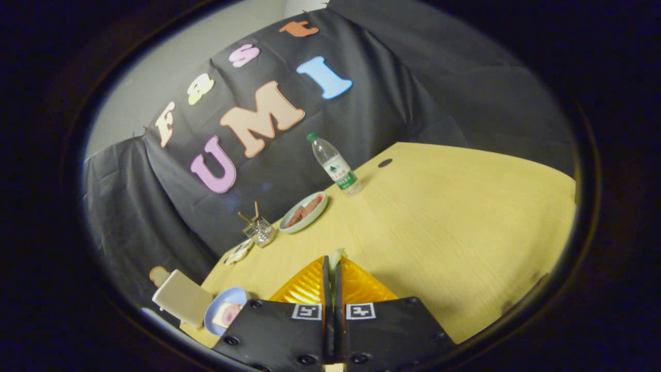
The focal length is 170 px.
Query: Which one is more distant from the lens: the wooden table at pixel column 439, row 222 or the point at column 445, row 106?
Result: The point at column 445, row 106
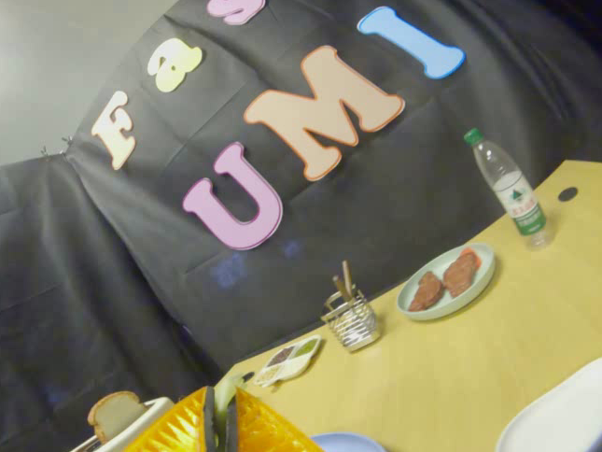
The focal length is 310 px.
Query: Which one is more distant from the lens: the point at column 286, row 413 or the small divided dish at pixel column 290, row 358?
Result: The small divided dish at pixel column 290, row 358
